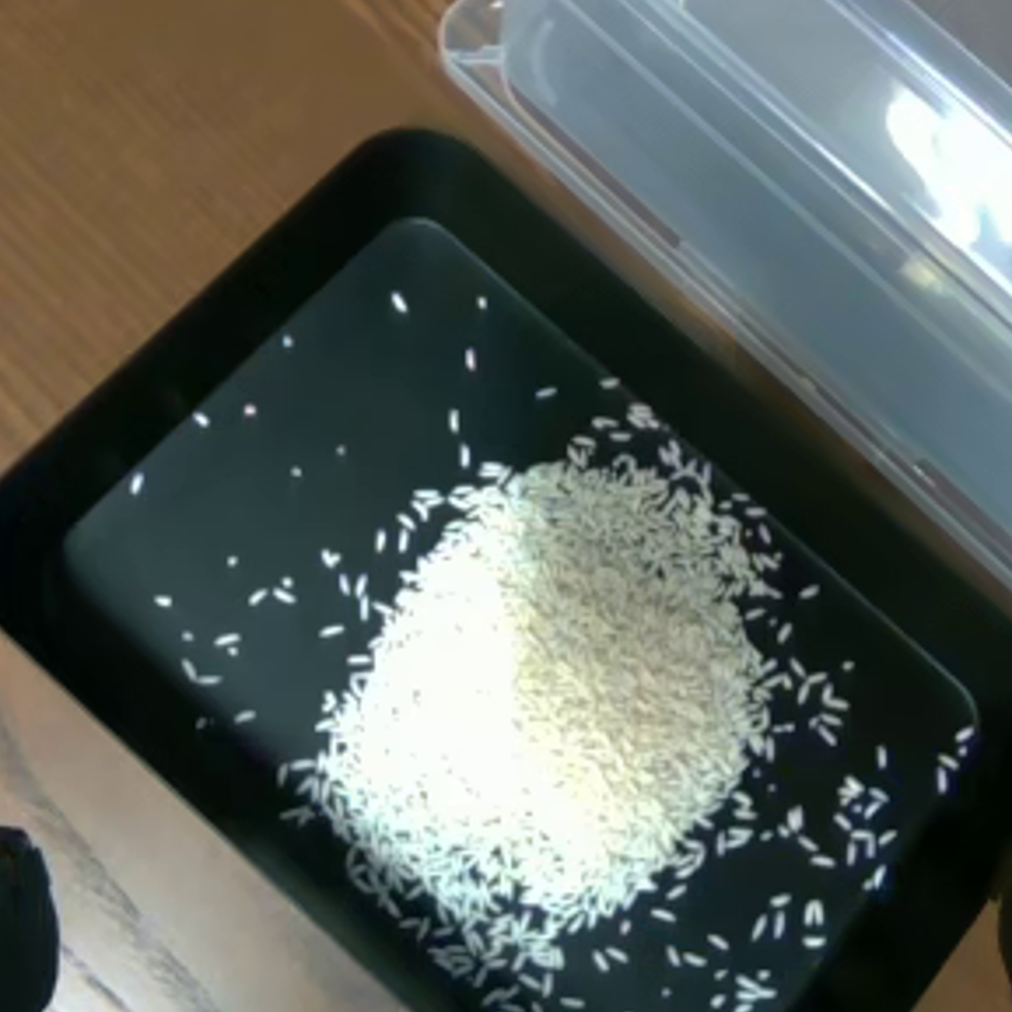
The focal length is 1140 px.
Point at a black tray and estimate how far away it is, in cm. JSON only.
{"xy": [414, 229], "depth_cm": 36.6}
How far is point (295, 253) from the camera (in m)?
0.344
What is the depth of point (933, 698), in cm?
35.4
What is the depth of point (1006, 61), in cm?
38.6
